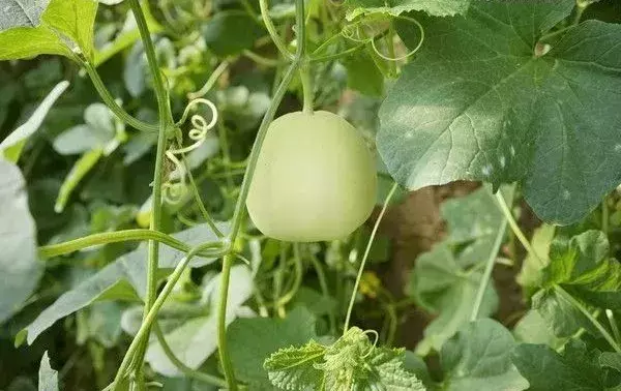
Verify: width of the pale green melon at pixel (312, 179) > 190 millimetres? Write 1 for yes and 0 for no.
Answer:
0
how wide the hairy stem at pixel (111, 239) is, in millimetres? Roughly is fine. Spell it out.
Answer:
eight millimetres
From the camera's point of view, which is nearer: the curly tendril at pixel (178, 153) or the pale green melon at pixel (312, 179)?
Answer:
the pale green melon
